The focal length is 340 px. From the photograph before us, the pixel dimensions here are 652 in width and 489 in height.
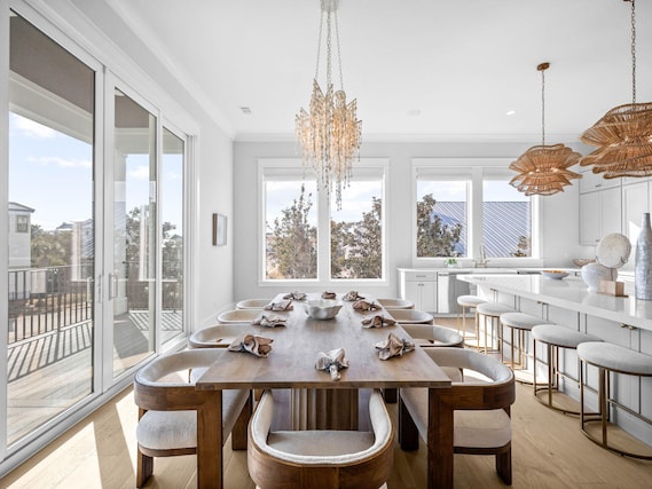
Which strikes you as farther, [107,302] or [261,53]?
[261,53]

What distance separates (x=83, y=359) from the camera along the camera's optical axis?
242 centimetres

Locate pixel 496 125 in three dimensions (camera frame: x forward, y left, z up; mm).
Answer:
(5379, -2664, 1863)

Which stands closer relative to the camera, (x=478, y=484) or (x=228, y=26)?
(x=478, y=484)

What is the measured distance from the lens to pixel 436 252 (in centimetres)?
599

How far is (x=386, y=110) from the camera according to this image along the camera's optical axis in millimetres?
4800

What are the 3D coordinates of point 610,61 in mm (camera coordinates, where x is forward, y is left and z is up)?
(3490, -2870, 1854)

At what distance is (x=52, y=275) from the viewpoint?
2.14m

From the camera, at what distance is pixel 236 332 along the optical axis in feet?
7.77

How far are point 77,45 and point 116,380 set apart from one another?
8.18 feet

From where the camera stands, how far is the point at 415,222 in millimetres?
5908

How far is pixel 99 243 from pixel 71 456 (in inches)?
53.4

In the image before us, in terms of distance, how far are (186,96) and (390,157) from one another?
3.39 meters

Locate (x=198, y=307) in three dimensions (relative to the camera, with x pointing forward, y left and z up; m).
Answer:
(4.26, 1.59, -0.79)

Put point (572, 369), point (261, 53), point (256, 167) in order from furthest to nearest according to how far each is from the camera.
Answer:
point (256, 167) → point (261, 53) → point (572, 369)

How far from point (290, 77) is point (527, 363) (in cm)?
381

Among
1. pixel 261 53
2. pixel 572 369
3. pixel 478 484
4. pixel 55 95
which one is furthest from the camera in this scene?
pixel 261 53

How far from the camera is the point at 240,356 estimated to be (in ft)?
5.28

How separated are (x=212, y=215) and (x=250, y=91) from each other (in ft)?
5.63

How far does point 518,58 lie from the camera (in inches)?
136

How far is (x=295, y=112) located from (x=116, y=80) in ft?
8.17

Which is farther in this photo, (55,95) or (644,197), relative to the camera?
(644,197)

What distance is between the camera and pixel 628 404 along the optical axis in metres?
2.19
